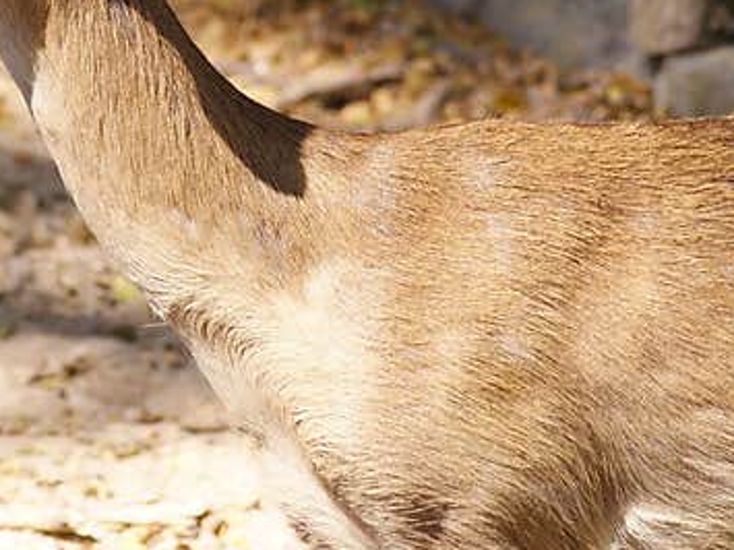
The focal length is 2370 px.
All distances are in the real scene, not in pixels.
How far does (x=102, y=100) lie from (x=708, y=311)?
96 cm

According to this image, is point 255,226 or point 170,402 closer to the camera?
point 255,226

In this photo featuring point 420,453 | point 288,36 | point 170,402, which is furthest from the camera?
point 288,36

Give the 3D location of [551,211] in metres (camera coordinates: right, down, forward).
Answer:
(0.27, -0.09, 3.56)

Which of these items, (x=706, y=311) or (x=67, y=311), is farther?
(x=67, y=311)

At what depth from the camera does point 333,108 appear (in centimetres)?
679

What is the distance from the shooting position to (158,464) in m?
5.20

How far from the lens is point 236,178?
3.65 metres

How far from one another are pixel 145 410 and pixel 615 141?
196 cm

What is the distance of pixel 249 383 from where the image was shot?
3.59 meters

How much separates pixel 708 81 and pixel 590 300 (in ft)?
10.1

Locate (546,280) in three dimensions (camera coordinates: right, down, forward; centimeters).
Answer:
(26, 1, 349)

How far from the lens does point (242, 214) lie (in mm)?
3629

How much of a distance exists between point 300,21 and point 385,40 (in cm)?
29

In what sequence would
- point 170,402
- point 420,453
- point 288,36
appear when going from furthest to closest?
point 288,36 > point 170,402 > point 420,453

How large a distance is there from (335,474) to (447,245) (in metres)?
0.38

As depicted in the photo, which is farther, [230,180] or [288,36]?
[288,36]

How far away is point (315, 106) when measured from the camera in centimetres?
675

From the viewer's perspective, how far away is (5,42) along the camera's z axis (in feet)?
12.0

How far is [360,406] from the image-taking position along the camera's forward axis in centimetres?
345

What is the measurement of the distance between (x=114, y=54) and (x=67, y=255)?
8.02 ft

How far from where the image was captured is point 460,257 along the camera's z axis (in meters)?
3.53

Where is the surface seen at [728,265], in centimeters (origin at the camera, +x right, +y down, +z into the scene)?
(53, -1, 349)
